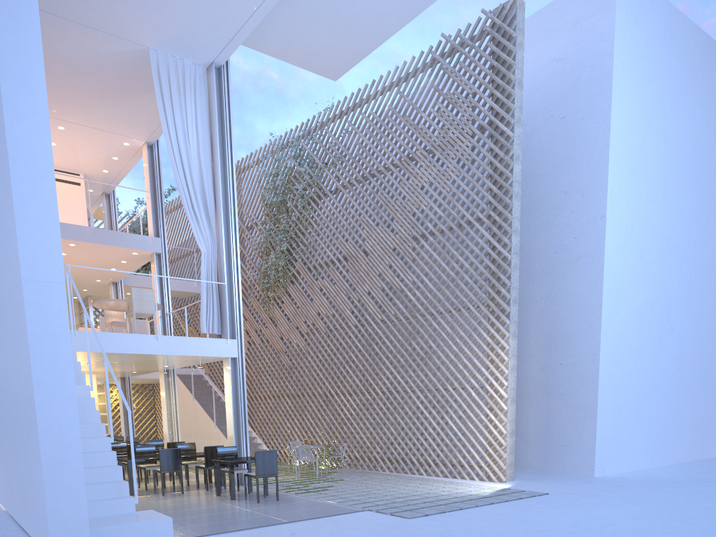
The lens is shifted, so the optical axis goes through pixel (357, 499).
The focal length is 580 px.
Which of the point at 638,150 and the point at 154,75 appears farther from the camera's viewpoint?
the point at 638,150

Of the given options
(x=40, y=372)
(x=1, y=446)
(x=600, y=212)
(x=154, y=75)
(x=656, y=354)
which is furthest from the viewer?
(x=656, y=354)

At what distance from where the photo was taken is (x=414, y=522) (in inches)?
148

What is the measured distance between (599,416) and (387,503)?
106 inches

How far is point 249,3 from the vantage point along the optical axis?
14.1 feet

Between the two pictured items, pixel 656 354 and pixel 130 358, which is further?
pixel 656 354

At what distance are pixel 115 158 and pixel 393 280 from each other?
148 inches

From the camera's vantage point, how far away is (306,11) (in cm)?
472

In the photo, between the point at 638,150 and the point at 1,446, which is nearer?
the point at 1,446

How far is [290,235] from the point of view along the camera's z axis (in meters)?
7.31

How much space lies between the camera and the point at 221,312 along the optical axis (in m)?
5.44

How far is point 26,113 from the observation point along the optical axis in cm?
269

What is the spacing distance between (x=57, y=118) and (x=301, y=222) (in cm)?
274

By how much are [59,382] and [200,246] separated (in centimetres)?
290

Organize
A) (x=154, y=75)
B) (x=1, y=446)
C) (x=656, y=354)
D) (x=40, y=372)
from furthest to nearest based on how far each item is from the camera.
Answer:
(x=656, y=354) > (x=154, y=75) > (x=1, y=446) > (x=40, y=372)

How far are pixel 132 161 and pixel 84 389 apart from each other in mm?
4380

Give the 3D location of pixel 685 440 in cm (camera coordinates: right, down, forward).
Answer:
(397, -71, 697)

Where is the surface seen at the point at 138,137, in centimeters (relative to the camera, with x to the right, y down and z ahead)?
(-243, -401, 636)

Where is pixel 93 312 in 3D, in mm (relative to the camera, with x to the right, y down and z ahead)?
(-4558, -3231, 9908)

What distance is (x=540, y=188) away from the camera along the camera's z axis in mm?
5942

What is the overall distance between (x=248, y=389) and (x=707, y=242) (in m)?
6.08

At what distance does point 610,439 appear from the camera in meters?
5.93

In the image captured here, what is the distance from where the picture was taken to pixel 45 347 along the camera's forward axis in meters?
2.84
